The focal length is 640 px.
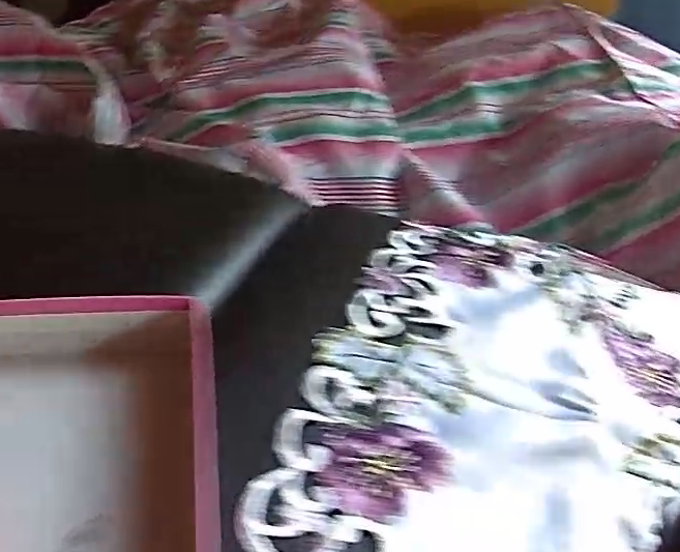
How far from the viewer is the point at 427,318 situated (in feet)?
1.17

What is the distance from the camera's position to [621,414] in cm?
32.3

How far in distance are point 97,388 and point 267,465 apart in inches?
3.38

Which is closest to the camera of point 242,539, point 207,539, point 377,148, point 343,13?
point 207,539

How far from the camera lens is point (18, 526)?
0.20m

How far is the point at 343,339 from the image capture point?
33.0cm

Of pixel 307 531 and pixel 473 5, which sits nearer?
pixel 307 531

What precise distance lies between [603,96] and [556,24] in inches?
5.64

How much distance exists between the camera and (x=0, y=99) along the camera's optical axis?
1.860ft

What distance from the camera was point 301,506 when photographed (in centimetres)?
23.9

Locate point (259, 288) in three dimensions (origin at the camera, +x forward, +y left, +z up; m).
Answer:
(0.362, 0.046, -0.007)

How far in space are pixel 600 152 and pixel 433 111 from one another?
0.588 feet

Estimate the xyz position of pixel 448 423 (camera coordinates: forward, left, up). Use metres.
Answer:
(0.294, -0.053, -0.068)

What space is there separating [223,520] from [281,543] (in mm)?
24

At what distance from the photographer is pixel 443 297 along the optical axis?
1.240 feet

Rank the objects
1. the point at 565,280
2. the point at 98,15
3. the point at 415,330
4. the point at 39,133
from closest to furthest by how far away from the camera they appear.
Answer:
the point at 415,330 → the point at 565,280 → the point at 39,133 → the point at 98,15

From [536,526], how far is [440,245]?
0.705 ft

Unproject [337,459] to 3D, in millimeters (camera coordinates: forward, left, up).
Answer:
(263, 0, -77)

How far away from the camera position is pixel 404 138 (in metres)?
0.63

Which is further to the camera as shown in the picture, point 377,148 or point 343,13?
point 343,13

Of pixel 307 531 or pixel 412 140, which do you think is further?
pixel 412 140

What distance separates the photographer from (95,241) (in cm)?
38.7

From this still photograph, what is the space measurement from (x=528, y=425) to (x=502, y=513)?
0.06 meters
